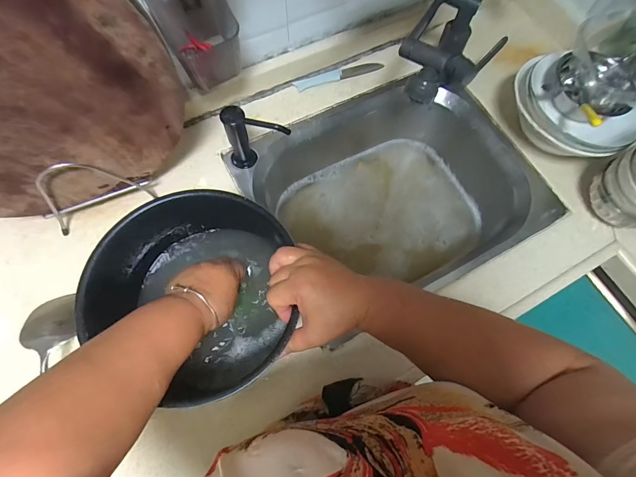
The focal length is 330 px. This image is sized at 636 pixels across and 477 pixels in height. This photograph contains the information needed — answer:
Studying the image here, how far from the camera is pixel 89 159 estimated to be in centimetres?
47.8

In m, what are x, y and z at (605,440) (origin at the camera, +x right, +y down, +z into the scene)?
(0.189, 0.133, 0.209)

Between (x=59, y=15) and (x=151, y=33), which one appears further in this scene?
(x=151, y=33)

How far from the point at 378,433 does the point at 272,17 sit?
2.105ft

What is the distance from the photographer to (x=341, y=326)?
1.070 feet

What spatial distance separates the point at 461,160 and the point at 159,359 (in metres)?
0.72

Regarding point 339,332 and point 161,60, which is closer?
point 339,332

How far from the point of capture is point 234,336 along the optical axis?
1.483 feet

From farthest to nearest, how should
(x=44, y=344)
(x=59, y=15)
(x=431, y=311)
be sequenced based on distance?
(x=44, y=344) > (x=59, y=15) > (x=431, y=311)

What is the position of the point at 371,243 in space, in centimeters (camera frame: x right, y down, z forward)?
(11.8, 1.1, 71.9)

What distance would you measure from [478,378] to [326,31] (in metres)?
0.66

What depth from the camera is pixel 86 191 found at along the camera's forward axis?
53.3 centimetres

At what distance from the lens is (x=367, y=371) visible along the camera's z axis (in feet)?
1.56

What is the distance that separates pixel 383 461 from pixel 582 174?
2.160 ft

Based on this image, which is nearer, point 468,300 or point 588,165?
point 468,300

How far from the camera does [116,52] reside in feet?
1.24

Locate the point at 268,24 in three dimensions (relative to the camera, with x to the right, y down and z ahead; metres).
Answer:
(-0.084, -0.369, 0.598)

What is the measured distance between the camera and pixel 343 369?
0.48m

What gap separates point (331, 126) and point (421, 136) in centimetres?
25.2

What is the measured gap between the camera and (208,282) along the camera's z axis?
37.9cm

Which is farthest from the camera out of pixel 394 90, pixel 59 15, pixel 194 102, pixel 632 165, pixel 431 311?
pixel 394 90

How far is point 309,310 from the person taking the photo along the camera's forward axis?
1.071ft

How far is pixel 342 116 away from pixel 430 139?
0.783 feet
